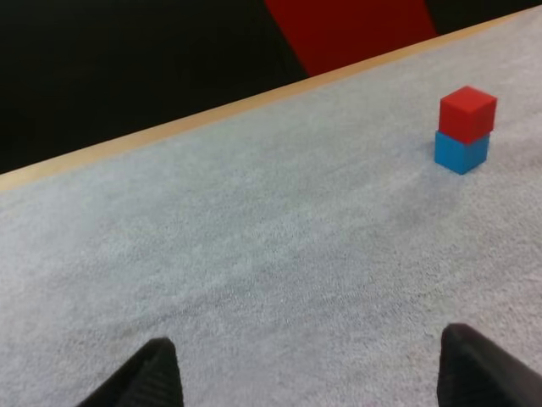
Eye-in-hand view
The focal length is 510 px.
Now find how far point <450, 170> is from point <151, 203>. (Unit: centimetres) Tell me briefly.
The straight-line distance between point <151, 203> and point <450, 170> is 33.1cm.
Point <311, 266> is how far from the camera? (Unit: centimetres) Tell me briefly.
Point <311, 266> has a depth from the camera of 47.1cm.
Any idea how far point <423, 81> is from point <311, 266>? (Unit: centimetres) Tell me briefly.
In the real scene, point <423, 81> and point <311, 266> are separated by 36.1cm, point to point.
